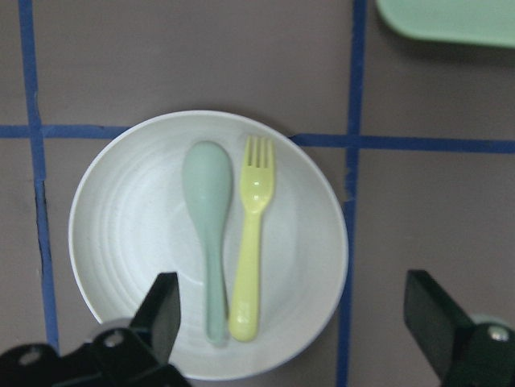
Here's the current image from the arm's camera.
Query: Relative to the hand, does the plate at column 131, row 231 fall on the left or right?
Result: left
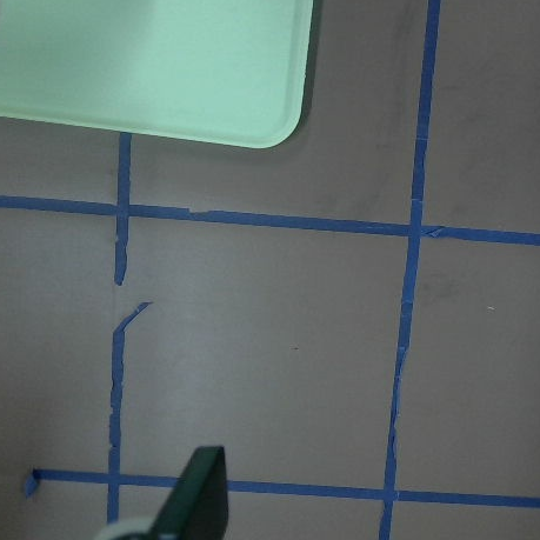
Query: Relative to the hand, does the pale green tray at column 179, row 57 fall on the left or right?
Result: left
